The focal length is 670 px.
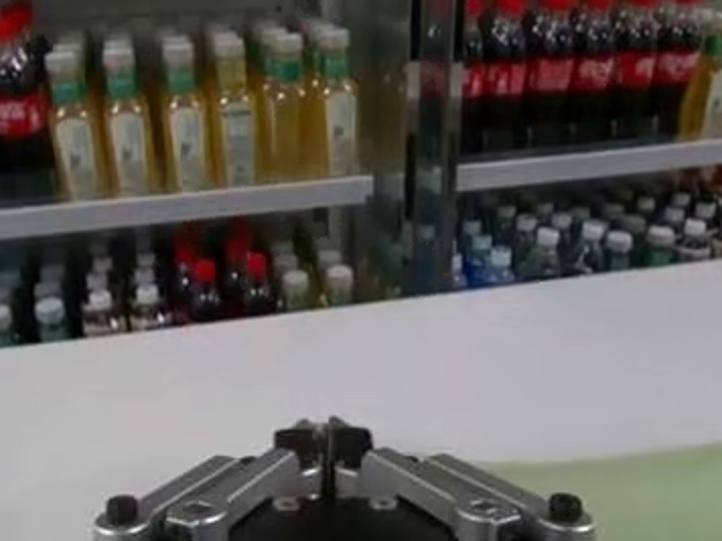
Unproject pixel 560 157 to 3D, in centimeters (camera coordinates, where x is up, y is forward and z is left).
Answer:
(17.1, 105.0, -29.6)

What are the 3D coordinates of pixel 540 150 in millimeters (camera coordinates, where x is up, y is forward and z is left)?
(182, 1058, -268)

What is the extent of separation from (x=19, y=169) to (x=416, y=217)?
1.745ft

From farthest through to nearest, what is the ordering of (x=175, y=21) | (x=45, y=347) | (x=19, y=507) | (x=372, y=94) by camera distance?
(x=175, y=21) > (x=372, y=94) > (x=45, y=347) > (x=19, y=507)

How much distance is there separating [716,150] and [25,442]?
1.13 m

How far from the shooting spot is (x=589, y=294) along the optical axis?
46.1cm

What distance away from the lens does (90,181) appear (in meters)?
0.86

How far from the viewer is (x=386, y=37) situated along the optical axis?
867 millimetres

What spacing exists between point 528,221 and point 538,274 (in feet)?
0.31

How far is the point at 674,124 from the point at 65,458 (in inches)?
43.47

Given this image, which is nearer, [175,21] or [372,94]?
[372,94]

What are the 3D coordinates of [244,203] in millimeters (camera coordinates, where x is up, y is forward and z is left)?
(92, 914, 163)

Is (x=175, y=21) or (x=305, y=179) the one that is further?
(x=175, y=21)

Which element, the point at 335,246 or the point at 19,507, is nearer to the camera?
the point at 19,507

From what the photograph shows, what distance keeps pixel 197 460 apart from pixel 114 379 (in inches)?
3.36

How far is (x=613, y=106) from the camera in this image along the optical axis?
1.08 meters

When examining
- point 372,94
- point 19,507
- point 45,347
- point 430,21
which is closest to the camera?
point 19,507

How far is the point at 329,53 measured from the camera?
0.91 m

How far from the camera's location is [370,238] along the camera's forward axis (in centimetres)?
100.7

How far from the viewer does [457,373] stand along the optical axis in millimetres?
370

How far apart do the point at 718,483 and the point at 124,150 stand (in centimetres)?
77.1

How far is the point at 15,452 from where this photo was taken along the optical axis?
294 millimetres

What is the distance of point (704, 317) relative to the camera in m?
0.44
